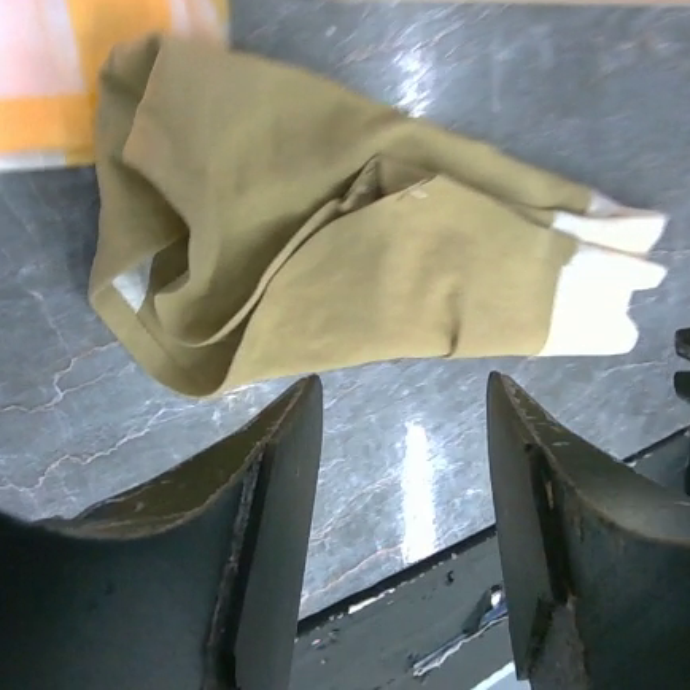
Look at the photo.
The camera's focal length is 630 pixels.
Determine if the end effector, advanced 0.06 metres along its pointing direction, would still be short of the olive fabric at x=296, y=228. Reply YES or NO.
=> YES
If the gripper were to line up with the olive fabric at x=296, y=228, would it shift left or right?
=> left
